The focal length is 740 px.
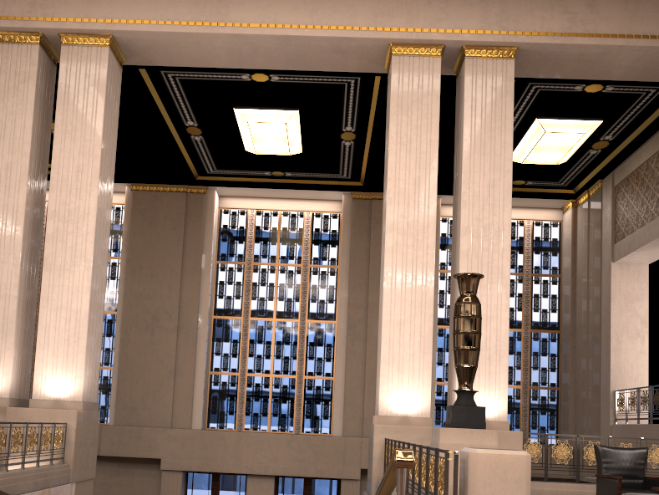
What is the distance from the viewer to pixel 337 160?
15991 millimetres

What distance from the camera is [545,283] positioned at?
58.1ft

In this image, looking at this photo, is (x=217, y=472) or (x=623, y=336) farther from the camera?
(x=217, y=472)

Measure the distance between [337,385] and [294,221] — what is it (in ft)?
13.6

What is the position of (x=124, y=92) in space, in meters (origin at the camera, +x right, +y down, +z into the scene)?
(-3.46, -2.59, 12.82)

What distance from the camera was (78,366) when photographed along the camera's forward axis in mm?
9900

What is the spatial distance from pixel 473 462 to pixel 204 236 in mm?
13450

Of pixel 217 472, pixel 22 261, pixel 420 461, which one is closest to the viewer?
pixel 420 461

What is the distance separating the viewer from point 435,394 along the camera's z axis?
17075 millimetres

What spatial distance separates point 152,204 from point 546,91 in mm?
9188

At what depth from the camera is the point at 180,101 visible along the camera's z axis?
1348 centimetres

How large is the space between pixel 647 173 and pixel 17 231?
429 inches

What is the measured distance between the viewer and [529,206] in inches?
713

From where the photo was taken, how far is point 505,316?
10105 millimetres

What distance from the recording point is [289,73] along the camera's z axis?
471 inches

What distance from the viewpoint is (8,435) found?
7666 mm

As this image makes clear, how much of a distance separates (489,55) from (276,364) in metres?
8.98

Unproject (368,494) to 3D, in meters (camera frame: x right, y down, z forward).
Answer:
(0.55, 3.37, 9.77)

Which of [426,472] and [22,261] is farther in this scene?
[22,261]

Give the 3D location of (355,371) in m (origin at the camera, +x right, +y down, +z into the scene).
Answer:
(0.59, 2.81, 16.58)

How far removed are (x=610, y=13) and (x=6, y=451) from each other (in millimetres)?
9740

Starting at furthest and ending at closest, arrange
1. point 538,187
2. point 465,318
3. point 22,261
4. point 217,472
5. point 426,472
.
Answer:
point 538,187 → point 217,472 → point 22,261 → point 465,318 → point 426,472

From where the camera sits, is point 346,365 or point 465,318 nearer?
point 465,318
